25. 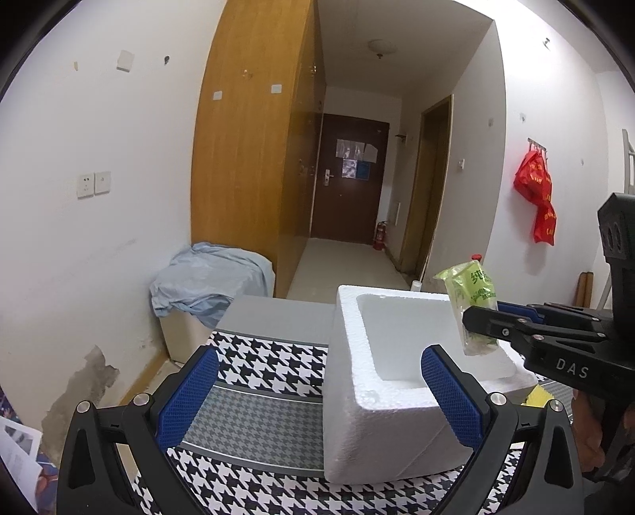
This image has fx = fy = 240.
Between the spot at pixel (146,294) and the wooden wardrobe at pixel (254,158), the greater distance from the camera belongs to the wooden wardrobe at pixel (254,158).
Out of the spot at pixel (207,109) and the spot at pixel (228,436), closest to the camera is the spot at pixel (228,436).
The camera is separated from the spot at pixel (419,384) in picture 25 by 12.8 in.
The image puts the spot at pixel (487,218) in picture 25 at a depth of 49.3 in.
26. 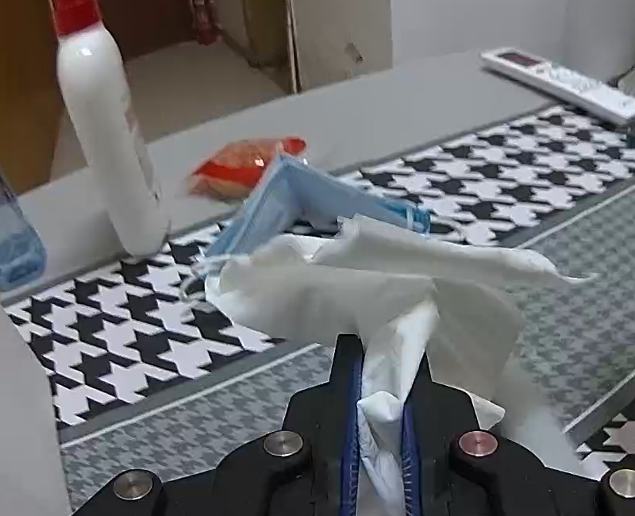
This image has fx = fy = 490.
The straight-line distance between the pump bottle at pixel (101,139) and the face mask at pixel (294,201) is 4.9 in.
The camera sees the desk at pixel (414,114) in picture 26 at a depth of 16.4 in.
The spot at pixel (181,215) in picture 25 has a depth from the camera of 49.5 in.
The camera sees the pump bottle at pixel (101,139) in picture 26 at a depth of 10.0 in.
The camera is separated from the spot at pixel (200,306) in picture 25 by 39.6 in.
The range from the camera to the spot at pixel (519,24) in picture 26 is 55.2 in.
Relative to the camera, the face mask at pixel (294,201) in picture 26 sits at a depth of 12.1 in.
